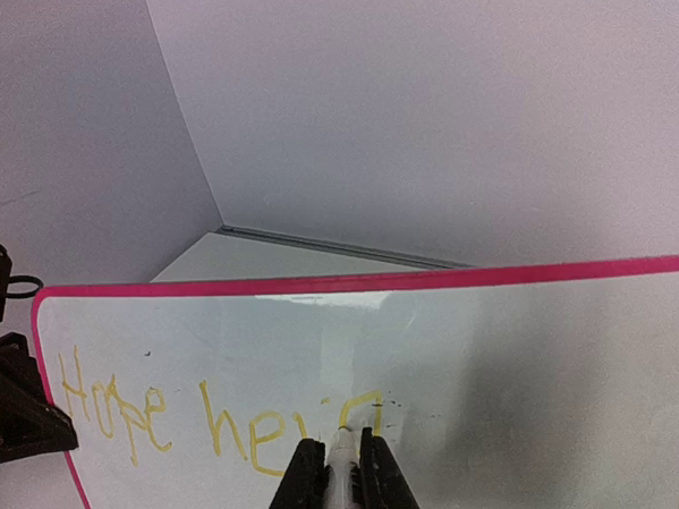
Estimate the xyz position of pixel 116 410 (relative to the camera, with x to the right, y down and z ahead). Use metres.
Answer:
(-0.108, 0.075, 0.157)

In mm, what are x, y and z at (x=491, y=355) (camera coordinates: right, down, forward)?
(49, 32, 116)

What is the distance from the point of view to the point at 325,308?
0.127 m

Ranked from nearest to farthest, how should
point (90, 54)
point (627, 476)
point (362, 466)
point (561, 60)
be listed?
point (362, 466) → point (627, 476) → point (561, 60) → point (90, 54)

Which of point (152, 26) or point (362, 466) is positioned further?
point (152, 26)

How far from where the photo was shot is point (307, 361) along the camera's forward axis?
0.424ft

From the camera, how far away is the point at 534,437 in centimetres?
11.3

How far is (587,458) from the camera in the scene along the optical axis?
4.27 inches

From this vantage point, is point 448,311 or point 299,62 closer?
point 448,311

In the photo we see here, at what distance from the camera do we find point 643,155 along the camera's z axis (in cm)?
33.5

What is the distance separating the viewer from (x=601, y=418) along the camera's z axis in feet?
0.352

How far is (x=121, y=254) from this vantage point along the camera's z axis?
2.120 feet

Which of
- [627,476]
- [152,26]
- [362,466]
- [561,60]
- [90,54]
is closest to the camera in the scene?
[362,466]

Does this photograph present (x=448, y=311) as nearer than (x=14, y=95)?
Yes

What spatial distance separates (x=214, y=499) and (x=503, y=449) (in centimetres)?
12.6

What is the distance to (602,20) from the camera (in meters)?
0.283

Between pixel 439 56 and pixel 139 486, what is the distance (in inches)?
18.97

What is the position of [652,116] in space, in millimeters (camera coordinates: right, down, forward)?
(333, -148, 306)

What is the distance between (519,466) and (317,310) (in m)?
0.092

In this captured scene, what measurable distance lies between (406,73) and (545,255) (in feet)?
0.985

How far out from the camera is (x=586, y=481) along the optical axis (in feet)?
0.355

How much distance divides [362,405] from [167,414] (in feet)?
0.283
